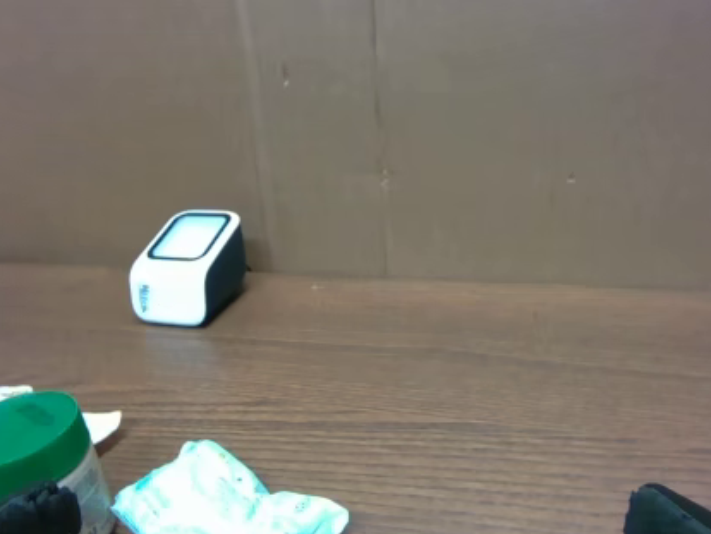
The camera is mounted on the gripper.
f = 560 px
Which half of the photo, right or left, would you crop off to keep the green-lidded jar?
Right.
From the camera's view, to sweep the green-lidded jar away from the gripper, do you sweep to the left?
Yes.
